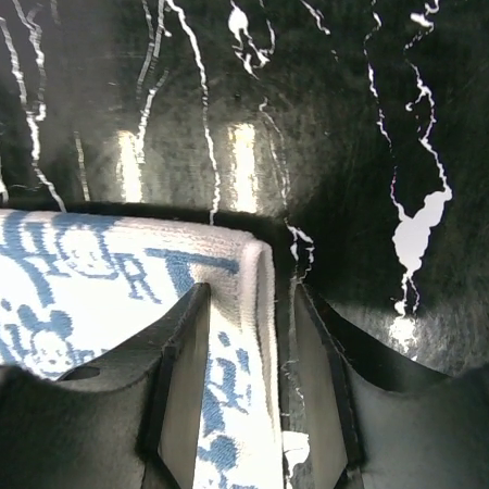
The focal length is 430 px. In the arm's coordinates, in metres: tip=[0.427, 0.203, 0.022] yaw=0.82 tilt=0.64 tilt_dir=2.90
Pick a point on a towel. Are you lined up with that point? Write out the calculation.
Towel: pixel (40, 291)
Spot straight below the gripper: (251, 294)
Offset right in the image ≈ -0.097 m
Offset up in the image ≈ -0.013 m
Image right, in the arm's axes = (cos(yaw), sin(yaw)) = (cos(0.82), sin(0.82)) = (0.682, 0.731)
Image up, in the arm's axes = (-sin(yaw), cos(yaw)) = (-0.731, 0.682)
Move = offset right * image right + offset up * image up = -0.097 * (0.682, 0.731) + (-0.013) * (-0.731, 0.682) = (-0.057, -0.080) m
New position = tip + move = (0.427, 0.203) + (-0.057, -0.080) = (0.370, 0.123) m
Length of the move = sqrt((-0.057)^2 + (-0.080)^2) = 0.098 m
Lined up (within 0.02 m)? 0.098 >= 0.02, so no
